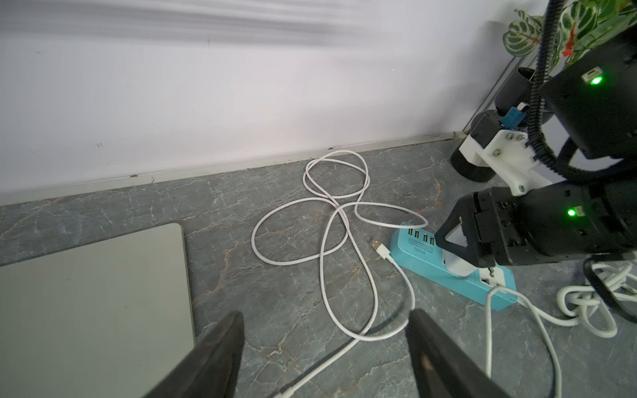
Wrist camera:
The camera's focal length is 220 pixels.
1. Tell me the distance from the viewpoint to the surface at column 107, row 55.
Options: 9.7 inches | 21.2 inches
9.7 inches
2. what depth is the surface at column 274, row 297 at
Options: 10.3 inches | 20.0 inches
10.3 inches
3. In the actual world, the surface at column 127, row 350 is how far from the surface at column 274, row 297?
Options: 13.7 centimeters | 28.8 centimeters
13.7 centimeters
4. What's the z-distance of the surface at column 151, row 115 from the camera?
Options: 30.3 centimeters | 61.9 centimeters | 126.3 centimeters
30.3 centimeters
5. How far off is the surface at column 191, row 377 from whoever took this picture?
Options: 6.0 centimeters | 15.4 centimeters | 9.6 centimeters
6.0 centimeters
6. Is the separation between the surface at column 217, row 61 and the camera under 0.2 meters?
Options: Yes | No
No
